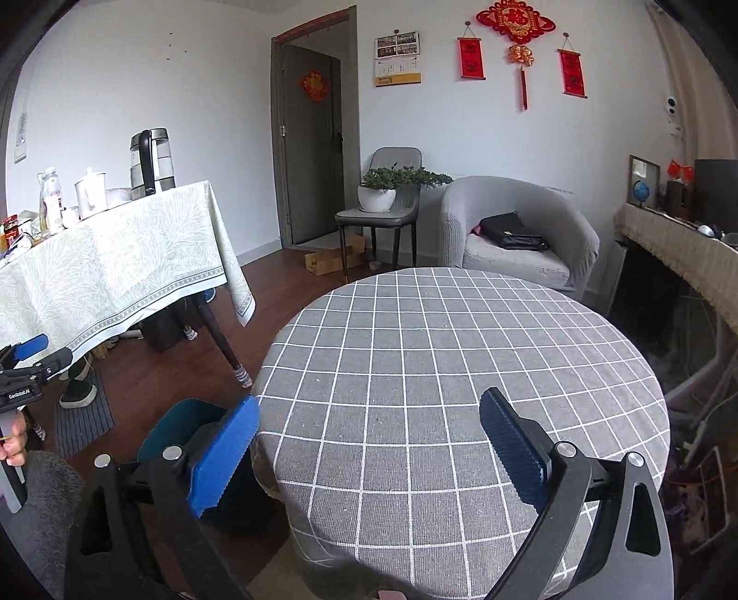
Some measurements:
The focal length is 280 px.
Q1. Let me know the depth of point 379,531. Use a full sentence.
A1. From the viewpoint of this photo, point 379,531 is 13.6 centimetres away.

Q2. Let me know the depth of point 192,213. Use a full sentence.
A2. From the viewpoint of this photo, point 192,213 is 58.9 centimetres away.

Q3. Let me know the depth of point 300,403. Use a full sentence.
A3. From the viewpoint of this photo, point 300,403 is 23.6 centimetres away.

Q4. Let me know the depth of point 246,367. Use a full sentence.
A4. From the viewpoint of this photo, point 246,367 is 106.7 centimetres away.

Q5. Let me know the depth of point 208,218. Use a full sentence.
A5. From the viewpoint of this photo, point 208,218 is 62.7 centimetres away.

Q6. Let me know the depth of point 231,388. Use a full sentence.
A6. From the viewpoint of this photo, point 231,388 is 95.7 centimetres away.

